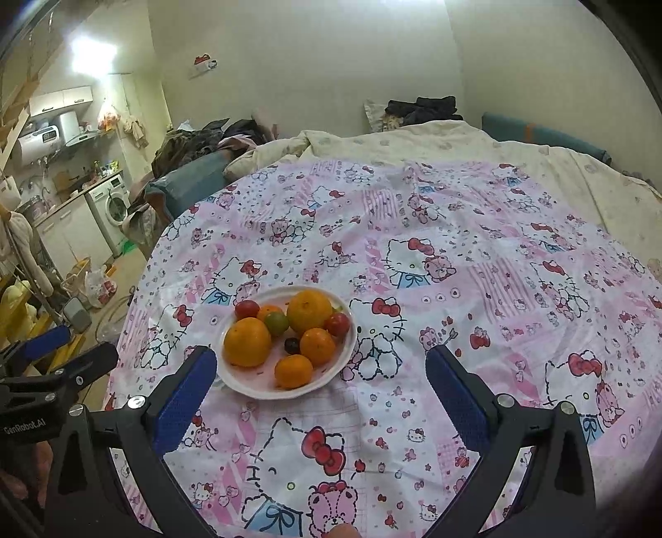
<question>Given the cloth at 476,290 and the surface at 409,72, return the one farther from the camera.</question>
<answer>The surface at 409,72.</answer>
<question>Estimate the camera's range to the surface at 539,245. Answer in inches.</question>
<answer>14.0 inches.</answer>
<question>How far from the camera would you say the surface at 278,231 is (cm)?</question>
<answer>55.3 centimeters.</answer>
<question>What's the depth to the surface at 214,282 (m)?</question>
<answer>0.454 meters.</answer>
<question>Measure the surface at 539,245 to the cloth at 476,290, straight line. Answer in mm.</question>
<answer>218 millimeters.</answer>
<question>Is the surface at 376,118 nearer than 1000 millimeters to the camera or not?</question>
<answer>No.</answer>
